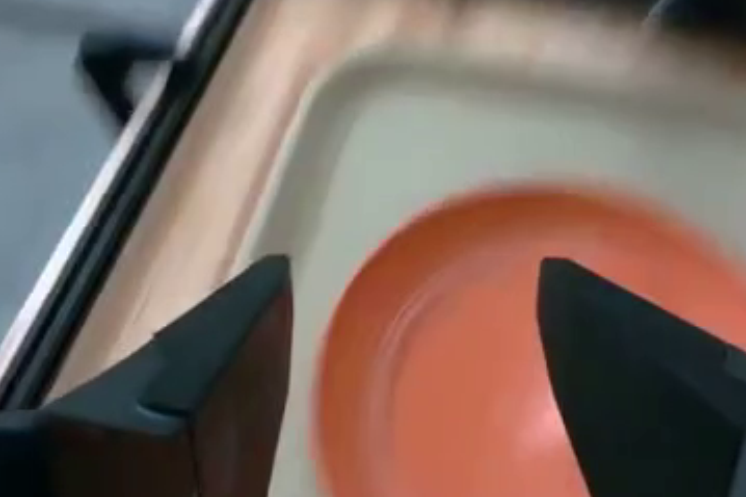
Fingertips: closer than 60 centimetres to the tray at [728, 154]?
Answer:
Yep.
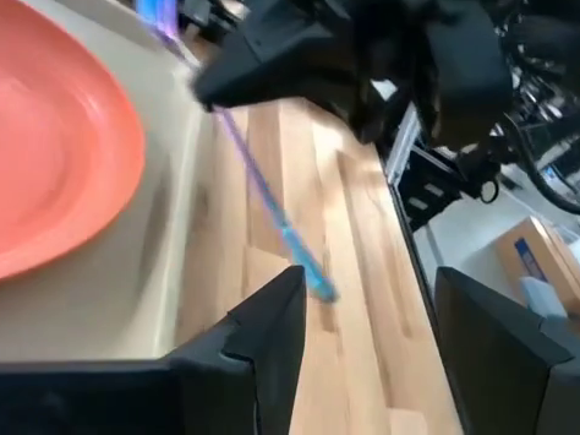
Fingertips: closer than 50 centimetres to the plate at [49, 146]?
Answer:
Yep.
